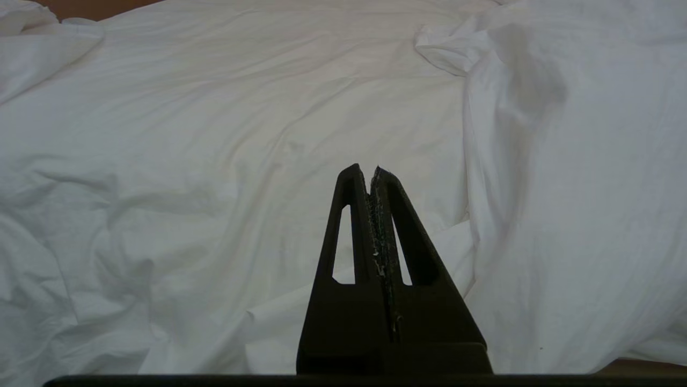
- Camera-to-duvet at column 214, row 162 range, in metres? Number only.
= 0.393
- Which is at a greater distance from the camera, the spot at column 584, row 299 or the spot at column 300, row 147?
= spot at column 300, row 147
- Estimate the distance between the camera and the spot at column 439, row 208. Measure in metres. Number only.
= 0.370
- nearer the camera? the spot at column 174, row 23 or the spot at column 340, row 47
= spot at column 340, row 47
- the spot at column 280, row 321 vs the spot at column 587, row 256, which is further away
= spot at column 280, row 321
